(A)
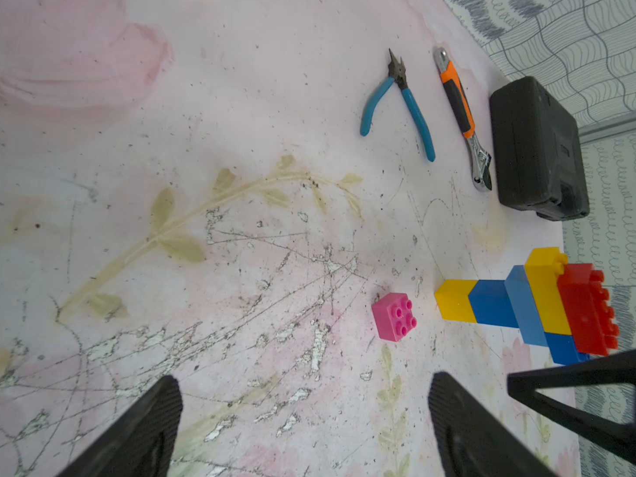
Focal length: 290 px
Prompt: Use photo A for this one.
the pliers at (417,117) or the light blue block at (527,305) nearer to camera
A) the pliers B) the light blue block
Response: B

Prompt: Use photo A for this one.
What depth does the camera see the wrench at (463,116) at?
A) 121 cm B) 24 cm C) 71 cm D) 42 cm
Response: D

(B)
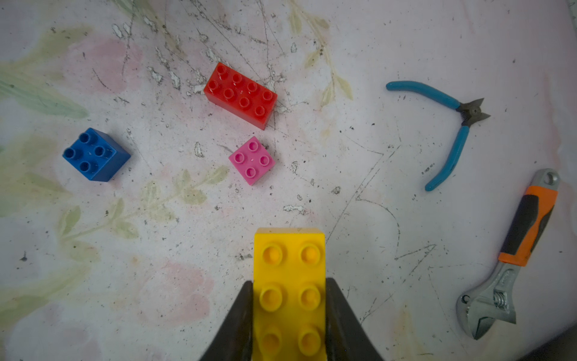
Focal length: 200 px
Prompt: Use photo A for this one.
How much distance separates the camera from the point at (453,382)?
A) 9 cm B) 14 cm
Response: A

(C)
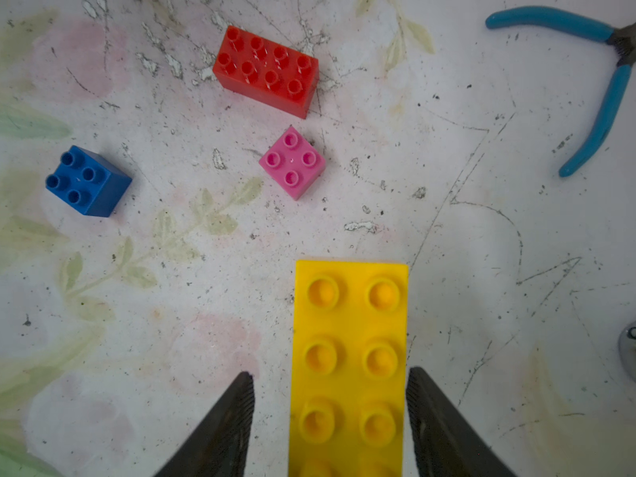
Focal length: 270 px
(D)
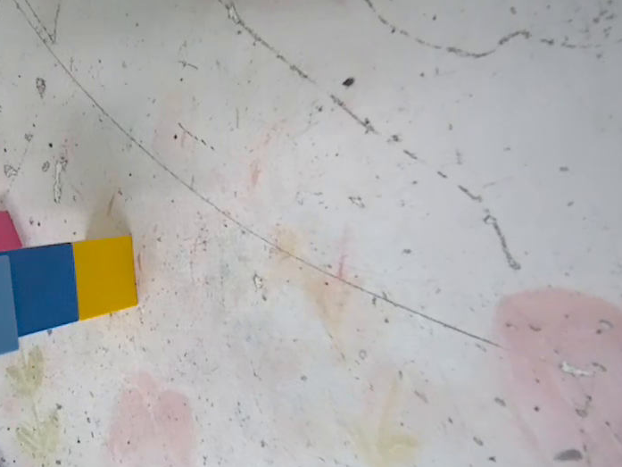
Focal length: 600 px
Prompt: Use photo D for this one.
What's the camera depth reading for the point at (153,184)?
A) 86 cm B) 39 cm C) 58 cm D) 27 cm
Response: D

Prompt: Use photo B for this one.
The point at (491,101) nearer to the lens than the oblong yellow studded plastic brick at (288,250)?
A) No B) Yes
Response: A

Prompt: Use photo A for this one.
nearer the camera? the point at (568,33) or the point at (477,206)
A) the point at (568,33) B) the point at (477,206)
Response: B

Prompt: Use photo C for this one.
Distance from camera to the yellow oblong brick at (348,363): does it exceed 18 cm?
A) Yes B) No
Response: B

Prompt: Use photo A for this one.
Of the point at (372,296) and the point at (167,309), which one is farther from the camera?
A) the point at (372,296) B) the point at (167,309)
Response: A

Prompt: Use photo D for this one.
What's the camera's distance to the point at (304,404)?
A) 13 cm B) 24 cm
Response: B

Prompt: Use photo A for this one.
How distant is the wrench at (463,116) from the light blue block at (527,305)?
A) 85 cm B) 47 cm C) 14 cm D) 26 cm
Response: D

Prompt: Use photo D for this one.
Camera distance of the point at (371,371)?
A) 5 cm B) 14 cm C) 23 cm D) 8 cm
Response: C

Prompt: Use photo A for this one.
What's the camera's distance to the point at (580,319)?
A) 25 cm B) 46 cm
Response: A

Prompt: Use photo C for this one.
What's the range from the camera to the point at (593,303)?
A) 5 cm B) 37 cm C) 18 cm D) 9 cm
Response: C

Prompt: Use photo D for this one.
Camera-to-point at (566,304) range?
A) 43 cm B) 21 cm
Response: B

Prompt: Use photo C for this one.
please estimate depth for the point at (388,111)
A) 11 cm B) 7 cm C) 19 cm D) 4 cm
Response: C

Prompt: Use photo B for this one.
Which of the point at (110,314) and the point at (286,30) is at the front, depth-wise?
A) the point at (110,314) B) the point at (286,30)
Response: A

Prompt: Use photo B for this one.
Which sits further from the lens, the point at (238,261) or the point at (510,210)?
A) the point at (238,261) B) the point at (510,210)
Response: B

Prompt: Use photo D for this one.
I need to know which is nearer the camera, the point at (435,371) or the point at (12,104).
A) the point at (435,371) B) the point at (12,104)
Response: A

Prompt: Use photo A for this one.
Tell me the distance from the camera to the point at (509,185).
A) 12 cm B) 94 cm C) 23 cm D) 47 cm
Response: D

